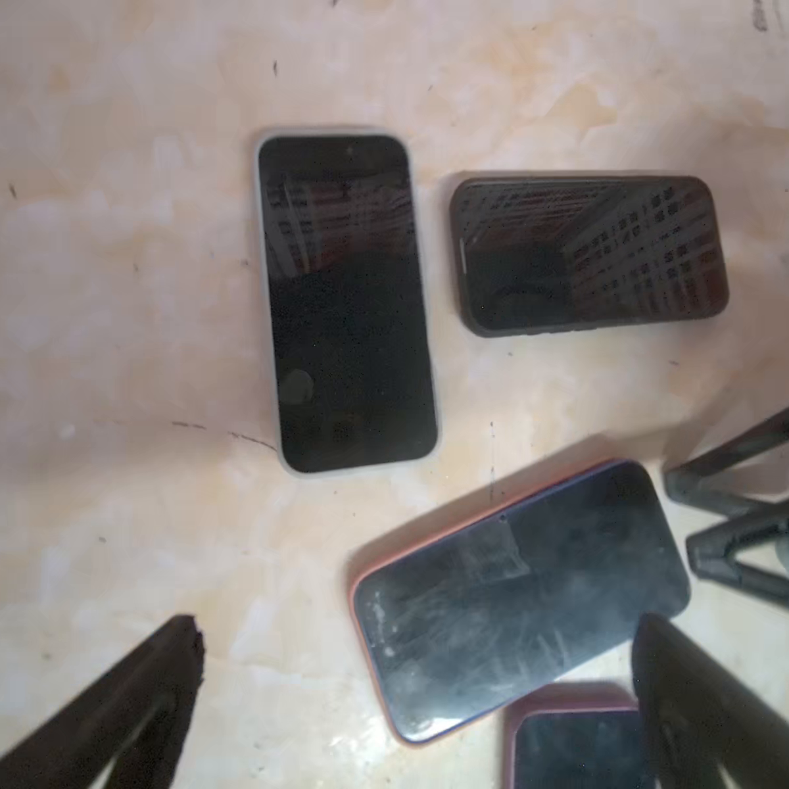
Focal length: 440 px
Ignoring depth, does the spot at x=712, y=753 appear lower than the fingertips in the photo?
yep

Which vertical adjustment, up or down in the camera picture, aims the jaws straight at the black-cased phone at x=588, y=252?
up

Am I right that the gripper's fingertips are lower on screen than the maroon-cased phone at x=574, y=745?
nope

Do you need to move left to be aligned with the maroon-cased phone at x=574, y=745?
nope

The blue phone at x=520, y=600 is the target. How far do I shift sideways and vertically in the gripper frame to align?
right by 50 mm, down by 84 mm

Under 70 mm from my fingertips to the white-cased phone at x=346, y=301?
nope

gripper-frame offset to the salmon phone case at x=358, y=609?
left by 23 mm, down by 79 mm, forward by 72 mm

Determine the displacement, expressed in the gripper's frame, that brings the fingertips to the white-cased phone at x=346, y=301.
left by 29 mm, up by 31 mm, forward by 136 mm

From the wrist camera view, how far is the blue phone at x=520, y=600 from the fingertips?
126 mm

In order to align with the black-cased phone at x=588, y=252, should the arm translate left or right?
right

